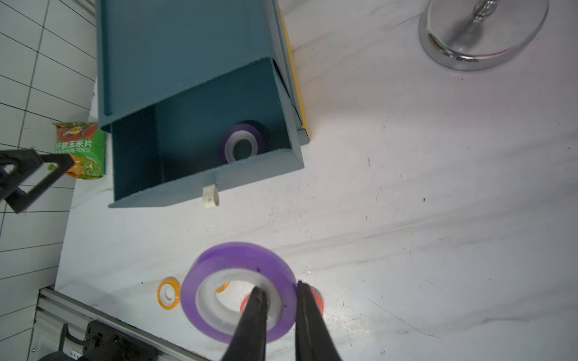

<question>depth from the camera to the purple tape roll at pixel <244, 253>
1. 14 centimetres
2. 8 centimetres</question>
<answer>2</answer>
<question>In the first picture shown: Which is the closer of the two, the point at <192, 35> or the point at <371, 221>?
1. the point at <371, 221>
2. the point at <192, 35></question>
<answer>2</answer>
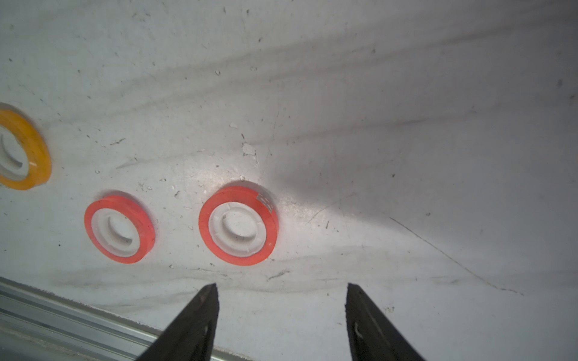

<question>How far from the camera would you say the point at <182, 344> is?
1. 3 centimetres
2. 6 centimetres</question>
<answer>2</answer>
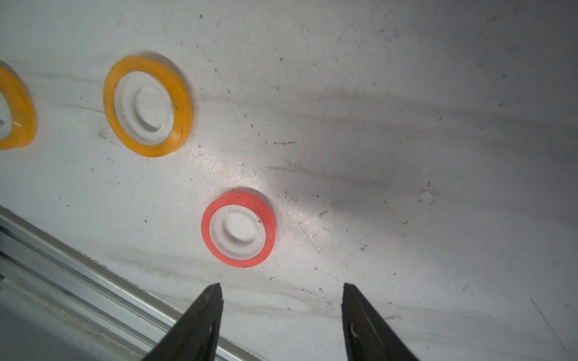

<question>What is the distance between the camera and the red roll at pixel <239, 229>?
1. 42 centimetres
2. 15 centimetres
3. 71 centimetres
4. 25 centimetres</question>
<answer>2</answer>
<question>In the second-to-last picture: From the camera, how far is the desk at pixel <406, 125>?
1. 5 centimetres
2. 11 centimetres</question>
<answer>2</answer>
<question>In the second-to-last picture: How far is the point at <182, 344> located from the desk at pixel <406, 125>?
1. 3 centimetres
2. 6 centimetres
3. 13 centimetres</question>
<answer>3</answer>
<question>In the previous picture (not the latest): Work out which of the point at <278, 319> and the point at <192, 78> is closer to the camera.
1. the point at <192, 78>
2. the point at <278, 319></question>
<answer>1</answer>
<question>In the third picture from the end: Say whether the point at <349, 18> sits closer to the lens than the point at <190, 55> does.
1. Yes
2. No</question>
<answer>2</answer>
